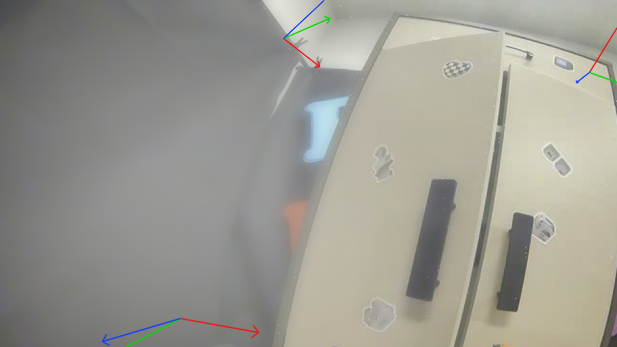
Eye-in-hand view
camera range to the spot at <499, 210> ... 303 millimeters.
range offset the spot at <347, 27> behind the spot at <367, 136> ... 2038 millimeters.
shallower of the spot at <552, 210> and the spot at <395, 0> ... The spot at <552, 210>.
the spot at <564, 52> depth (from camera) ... 454 millimeters.
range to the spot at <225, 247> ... 1072 millimeters.
